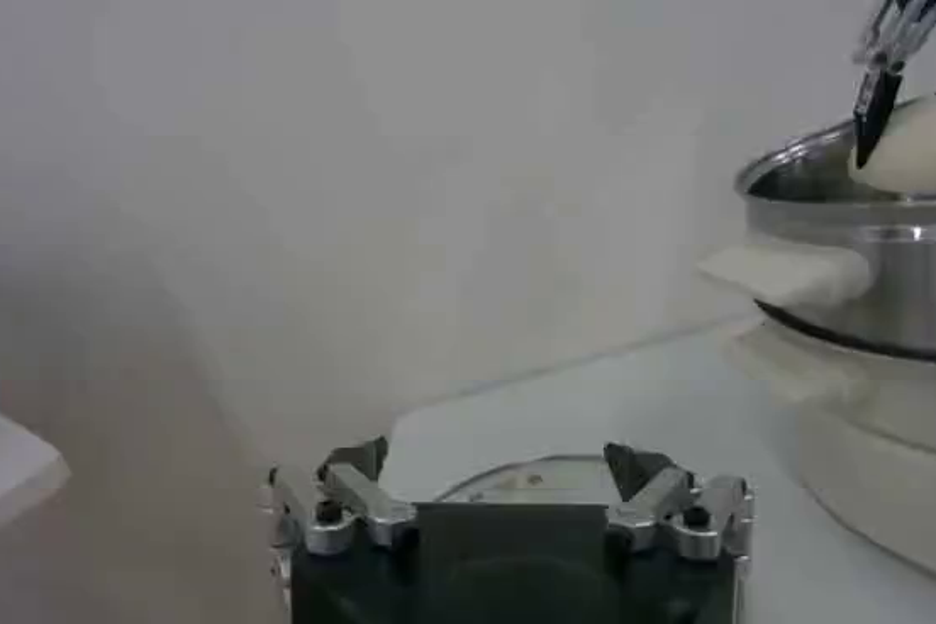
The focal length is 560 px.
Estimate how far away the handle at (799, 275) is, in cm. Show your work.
True span ≈ 8.0 cm
Endpoints: (705, 262), (869, 285)
Apparent span = √((869 − 705)² + (285 − 262)²) = 166 px
Depth = focal length × true span / apparent span = 560 × 8.0 / 166 = 27.0 cm
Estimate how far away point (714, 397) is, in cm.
54.0
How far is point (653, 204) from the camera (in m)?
0.620
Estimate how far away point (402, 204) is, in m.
0.635
